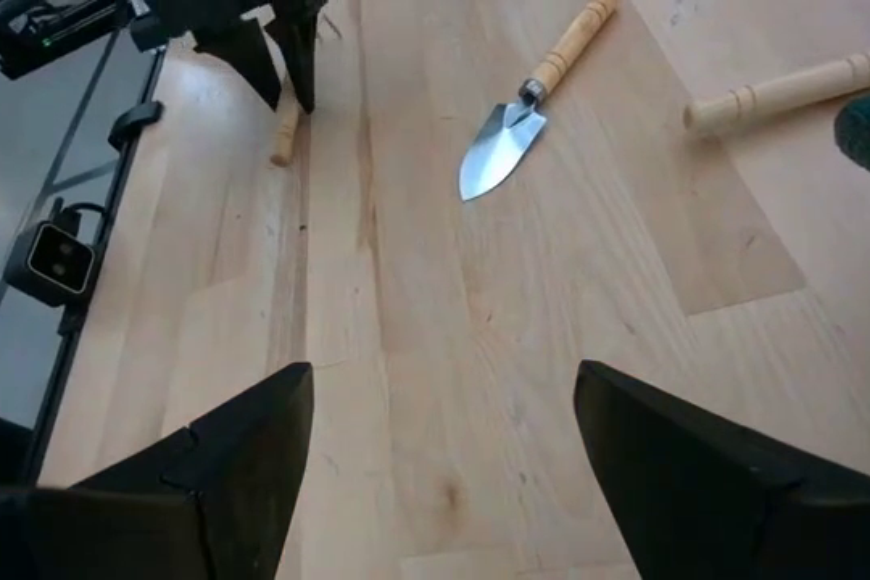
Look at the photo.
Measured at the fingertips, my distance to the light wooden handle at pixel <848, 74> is 0.269 m.
